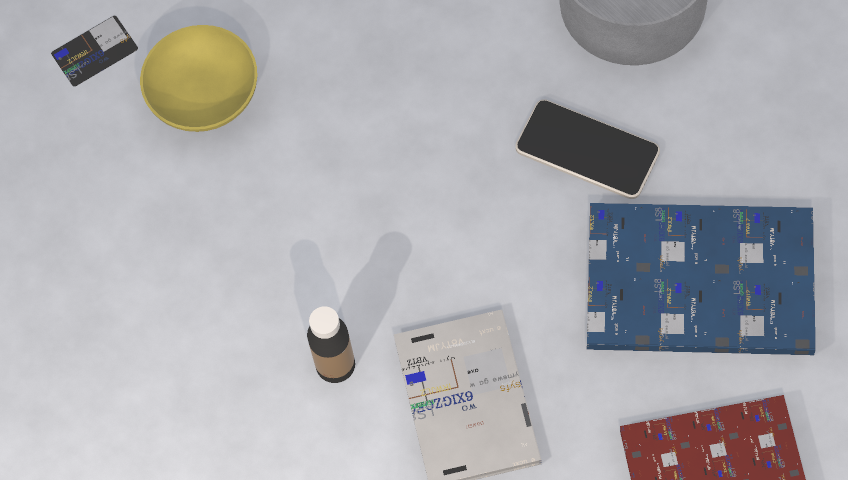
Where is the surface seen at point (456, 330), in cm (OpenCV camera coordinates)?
(3.4, 9.6, 246.3)

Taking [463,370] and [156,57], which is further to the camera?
[156,57]

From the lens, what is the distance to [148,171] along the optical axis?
8.453ft

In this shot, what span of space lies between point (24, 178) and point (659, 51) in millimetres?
716

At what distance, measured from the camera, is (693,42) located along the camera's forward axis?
2.602 meters

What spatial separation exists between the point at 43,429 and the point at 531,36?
693mm

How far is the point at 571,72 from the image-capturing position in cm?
259.6

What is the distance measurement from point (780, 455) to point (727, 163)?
34.2cm

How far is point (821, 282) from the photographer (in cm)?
247.7

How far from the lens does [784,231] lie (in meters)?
2.485

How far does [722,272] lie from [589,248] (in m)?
0.143

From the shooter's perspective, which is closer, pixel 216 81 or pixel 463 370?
pixel 463 370

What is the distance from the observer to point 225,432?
244.8 cm

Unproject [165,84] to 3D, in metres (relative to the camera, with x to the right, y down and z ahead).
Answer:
(-0.289, -0.174, 2.610)

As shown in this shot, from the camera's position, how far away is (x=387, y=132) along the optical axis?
2.579 m

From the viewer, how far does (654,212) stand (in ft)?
8.211

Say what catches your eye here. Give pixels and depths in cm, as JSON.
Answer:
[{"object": "bowl", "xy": [198, 78], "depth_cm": 261.5}, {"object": "bottle", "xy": [330, 345], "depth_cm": 237.4}]
